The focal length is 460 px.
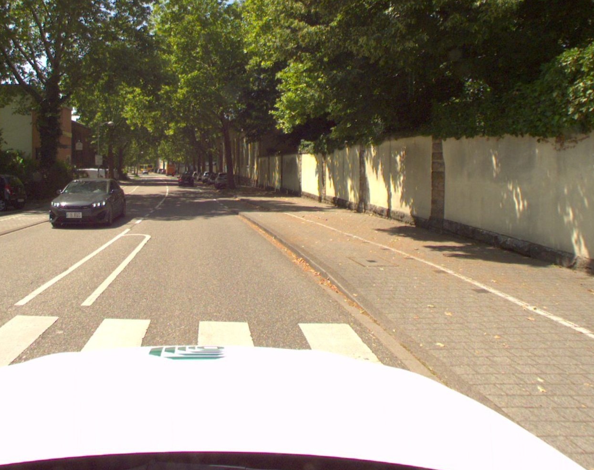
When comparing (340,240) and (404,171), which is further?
(404,171)

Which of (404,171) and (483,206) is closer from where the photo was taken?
(483,206)

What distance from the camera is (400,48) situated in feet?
28.1

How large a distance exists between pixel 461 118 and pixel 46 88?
72.9 feet

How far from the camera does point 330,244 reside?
9.68 meters

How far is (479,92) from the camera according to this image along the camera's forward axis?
10.6 meters

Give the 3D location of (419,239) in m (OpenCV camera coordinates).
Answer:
(2.41, 0.02, 10.85)

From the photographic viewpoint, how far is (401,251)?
351 inches

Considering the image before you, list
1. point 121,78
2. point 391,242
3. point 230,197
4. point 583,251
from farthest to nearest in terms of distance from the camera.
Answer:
point 230,197 > point 121,78 > point 391,242 > point 583,251

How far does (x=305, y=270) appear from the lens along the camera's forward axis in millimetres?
7661

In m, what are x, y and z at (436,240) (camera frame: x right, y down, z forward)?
(2.64, 0.06, 10.47)

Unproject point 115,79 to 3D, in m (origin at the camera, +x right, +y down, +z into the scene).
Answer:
(-8.66, -7.27, 20.20)

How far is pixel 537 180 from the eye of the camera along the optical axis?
8.44 m

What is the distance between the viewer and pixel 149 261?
7953 millimetres

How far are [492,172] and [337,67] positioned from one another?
168 inches

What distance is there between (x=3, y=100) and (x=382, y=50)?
25.6m

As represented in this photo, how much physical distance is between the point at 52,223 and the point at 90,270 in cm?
814

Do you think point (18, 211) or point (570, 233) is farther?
point (18, 211)

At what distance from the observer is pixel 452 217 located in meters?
11.2

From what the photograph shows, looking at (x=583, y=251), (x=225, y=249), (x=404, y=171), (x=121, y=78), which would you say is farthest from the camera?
(x=121, y=78)

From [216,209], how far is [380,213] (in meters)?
6.99

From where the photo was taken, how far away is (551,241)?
27.0ft

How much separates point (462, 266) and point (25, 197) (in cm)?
1740
